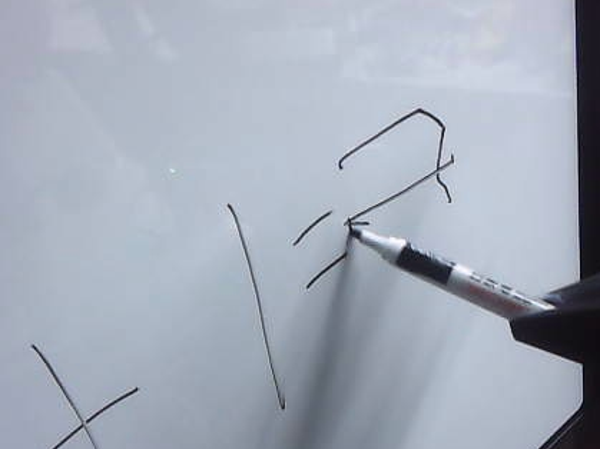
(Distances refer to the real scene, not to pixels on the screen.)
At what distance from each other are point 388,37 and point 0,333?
0.221m

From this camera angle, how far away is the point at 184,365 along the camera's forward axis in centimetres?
30.7

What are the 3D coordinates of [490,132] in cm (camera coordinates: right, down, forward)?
(11.5, -5.6, 39.5)

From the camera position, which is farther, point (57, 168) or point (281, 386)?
point (281, 386)

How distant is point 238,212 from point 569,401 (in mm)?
411

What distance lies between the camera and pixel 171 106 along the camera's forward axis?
270 millimetres

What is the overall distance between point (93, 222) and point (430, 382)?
26.1 centimetres

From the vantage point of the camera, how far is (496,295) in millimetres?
307

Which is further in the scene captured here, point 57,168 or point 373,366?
point 373,366

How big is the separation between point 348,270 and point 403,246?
0.039 m

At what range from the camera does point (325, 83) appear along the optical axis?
0.312 meters

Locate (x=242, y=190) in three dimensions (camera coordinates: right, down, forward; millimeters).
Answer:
(-26, -15, 300)

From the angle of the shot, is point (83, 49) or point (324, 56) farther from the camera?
point (324, 56)

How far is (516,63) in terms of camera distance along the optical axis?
39.2 cm

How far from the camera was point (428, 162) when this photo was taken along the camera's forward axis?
1.213ft

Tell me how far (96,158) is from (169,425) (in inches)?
5.33

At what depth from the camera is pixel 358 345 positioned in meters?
0.377

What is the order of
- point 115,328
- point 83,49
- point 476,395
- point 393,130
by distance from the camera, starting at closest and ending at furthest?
point 83,49
point 115,328
point 393,130
point 476,395

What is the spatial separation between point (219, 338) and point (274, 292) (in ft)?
0.117

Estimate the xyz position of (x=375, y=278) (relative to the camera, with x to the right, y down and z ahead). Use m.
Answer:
(0.043, 0.031, 0.369)

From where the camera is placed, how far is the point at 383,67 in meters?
0.331

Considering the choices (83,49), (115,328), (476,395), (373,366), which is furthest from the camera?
(476,395)

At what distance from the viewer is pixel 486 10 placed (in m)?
0.364
